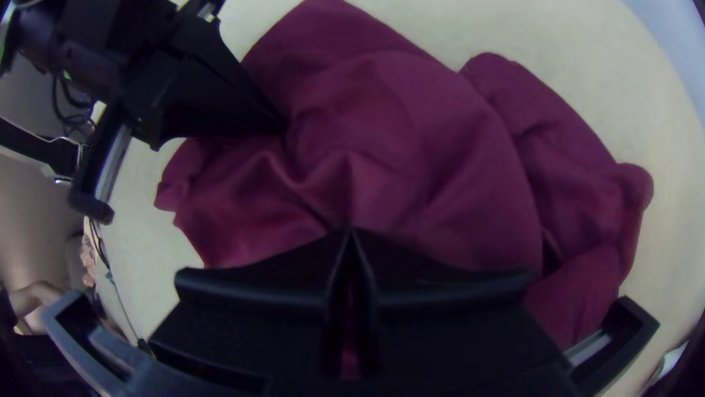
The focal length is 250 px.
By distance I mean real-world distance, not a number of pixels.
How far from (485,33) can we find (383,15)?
0.067m

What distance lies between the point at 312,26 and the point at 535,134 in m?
0.150

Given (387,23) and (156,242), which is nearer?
(387,23)

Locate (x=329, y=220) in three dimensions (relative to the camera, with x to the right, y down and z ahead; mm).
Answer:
(-11, 23, 113)

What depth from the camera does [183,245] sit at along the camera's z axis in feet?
0.610

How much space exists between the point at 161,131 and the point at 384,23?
150 millimetres

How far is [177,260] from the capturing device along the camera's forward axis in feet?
0.618

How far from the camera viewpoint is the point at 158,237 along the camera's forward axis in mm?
203

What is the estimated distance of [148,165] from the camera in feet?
0.725

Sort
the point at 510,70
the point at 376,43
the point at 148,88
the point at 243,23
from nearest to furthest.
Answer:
the point at 148,88 < the point at 510,70 < the point at 376,43 < the point at 243,23

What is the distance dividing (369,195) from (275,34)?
5.32 inches

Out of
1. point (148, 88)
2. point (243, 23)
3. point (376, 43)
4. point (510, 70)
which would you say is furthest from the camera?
point (243, 23)

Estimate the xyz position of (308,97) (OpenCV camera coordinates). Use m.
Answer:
(-0.025, -0.040, 0.136)

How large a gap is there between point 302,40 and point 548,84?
0.518 feet

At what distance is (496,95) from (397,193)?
2.70 inches

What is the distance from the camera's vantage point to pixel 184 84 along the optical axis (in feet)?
0.319

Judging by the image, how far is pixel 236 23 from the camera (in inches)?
7.68

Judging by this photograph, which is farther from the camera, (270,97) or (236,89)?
(270,97)

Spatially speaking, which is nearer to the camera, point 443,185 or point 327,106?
point 443,185

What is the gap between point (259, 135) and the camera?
0.455ft

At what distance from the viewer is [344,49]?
0.140 m

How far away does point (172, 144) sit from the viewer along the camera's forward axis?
205 mm

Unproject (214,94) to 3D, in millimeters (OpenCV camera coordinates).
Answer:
(-71, -38, 111)
